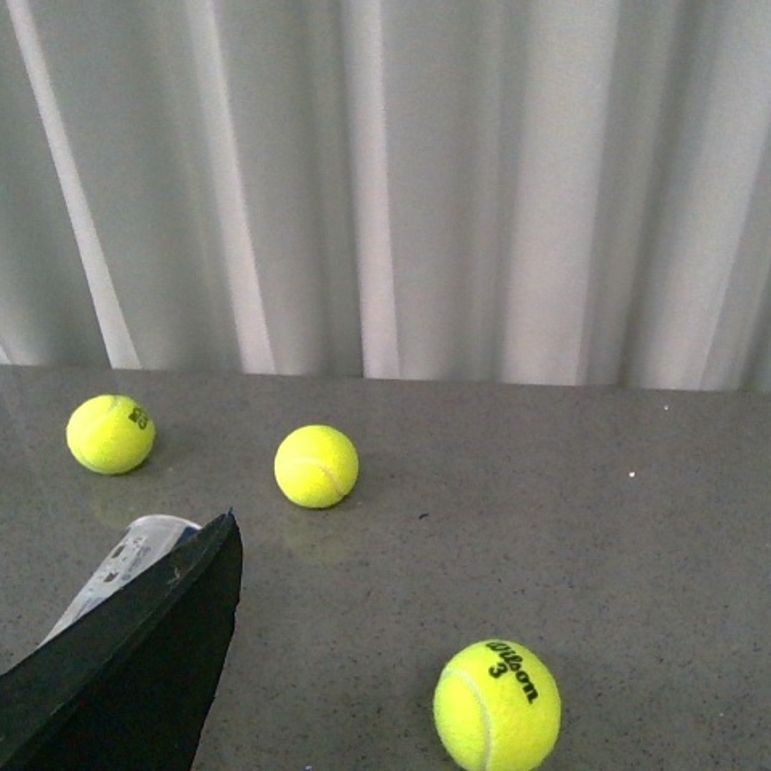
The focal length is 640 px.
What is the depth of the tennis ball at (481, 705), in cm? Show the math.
Physical size: about 6.8 cm
Opposite edges: (432, 705), (561, 705)
Size in the image = 561 - 432 = 129 px
Distance from the camera = focal length * physical size / size in the image = 640 * 6.8 / 129 = 33.7 cm
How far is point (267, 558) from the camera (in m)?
0.48
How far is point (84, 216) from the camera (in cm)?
62.4
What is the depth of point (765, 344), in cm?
71.4
